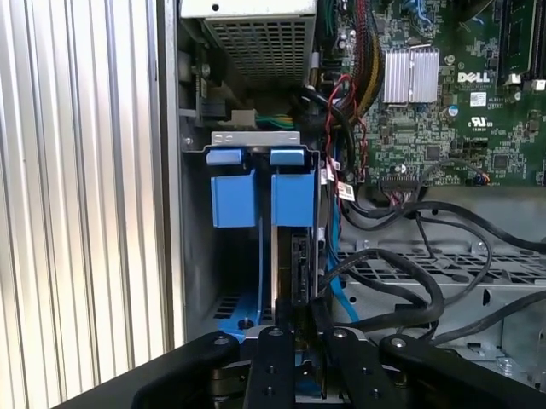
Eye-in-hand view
[request] Estimate the true distance between point [196, 135] and point [171, 72].
[reply] roughly 3.3 cm
[request] Need depth of point [174, 256] from the camera.
[reply] roughly 16.5 cm
[request] Find the distance between point [222, 155] and the camera.
[reply] roughly 16.2 cm
[request] Taking point [179, 163] as the reference, how far behind it is point [81, 156] in depth?
[reply] roughly 17.0 cm
